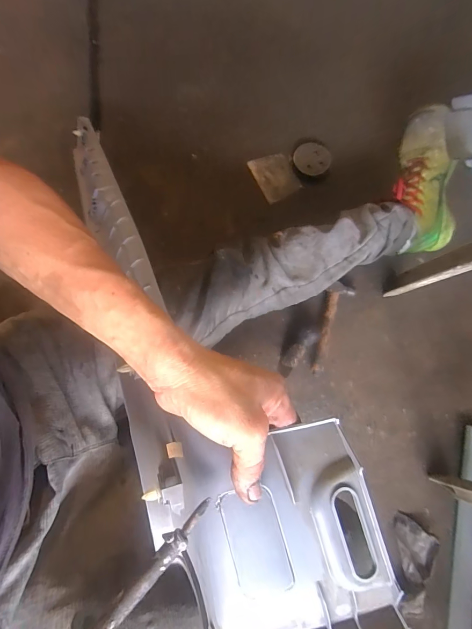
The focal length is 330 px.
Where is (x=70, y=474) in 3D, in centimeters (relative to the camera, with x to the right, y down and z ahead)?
(-17.5, 16.7, 34.2)

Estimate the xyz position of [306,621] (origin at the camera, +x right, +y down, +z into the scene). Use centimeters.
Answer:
(4.8, 21.2, 23.9)

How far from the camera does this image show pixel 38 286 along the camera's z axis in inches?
9.52

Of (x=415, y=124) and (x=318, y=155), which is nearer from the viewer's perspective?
(x=415, y=124)

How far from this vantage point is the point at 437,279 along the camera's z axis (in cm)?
56.1

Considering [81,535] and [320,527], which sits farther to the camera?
[81,535]

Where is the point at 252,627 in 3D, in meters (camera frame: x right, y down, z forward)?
(0.011, 0.220, 0.241)

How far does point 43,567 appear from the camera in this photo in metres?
0.297

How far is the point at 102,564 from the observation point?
30.5 centimetres

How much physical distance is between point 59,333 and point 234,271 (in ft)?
0.782

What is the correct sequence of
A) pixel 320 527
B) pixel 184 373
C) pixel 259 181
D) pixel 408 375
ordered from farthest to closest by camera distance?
pixel 259 181
pixel 408 375
pixel 320 527
pixel 184 373

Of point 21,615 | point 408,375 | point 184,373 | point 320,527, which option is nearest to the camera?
point 184,373

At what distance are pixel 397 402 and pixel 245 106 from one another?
33.13 inches

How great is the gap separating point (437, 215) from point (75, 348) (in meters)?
0.654

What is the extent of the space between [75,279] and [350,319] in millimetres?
590

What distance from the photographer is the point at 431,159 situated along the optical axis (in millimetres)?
593

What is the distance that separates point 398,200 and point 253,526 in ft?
1.962

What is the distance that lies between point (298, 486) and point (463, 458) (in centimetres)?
56.5

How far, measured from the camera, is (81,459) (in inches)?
14.01

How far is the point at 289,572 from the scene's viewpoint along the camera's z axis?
0.765 feet

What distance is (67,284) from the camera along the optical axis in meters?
0.228

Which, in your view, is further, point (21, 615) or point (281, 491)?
point (21, 615)

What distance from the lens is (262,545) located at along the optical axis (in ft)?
0.774
